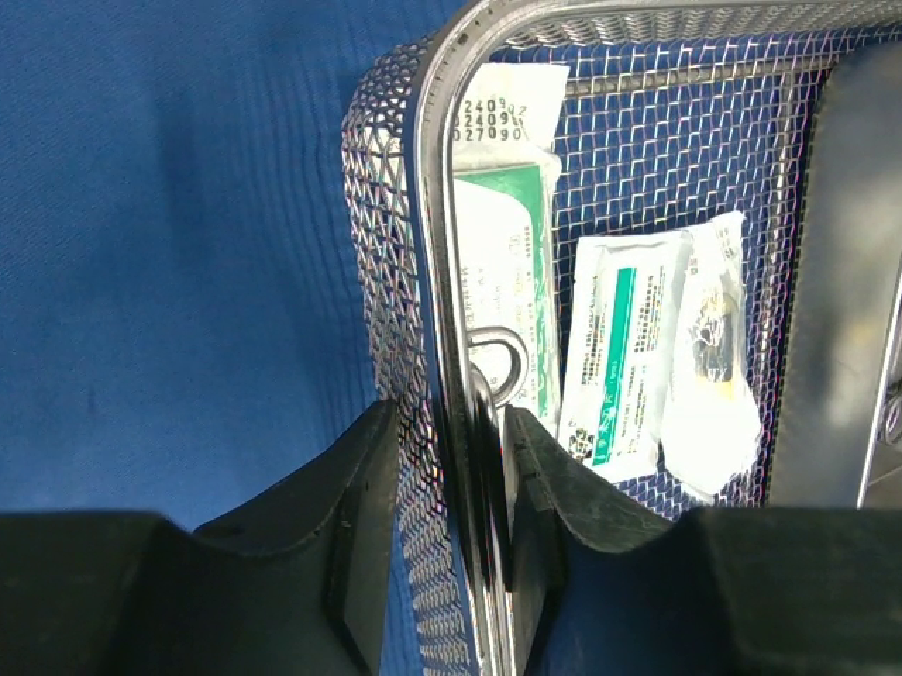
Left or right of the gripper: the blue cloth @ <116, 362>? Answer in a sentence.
For alignment with the blue cloth @ <116, 362>, the direction of travel is left.
